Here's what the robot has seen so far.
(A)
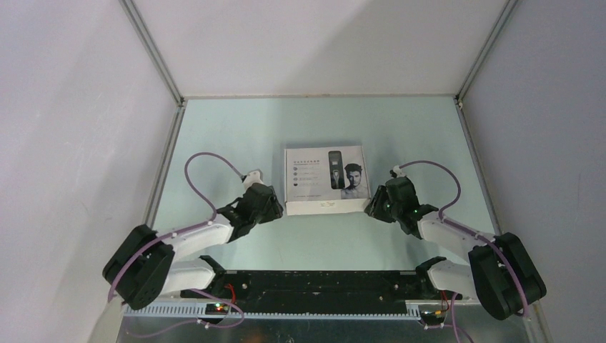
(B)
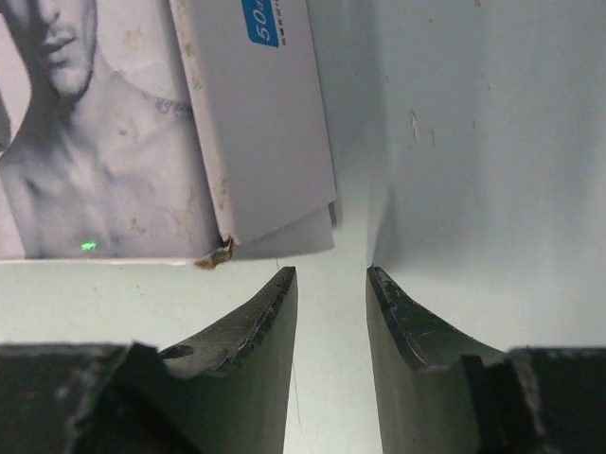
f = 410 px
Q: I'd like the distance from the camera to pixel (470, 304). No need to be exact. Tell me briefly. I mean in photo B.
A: Somewhere near 14 centimeters.
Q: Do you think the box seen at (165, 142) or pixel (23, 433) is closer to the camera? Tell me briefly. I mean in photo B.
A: Going with pixel (23, 433).
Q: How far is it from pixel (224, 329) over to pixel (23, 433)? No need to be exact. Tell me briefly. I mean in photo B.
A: Around 6 centimeters.
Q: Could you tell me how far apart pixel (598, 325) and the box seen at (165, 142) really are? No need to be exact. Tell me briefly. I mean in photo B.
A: The distance is about 14 centimeters.
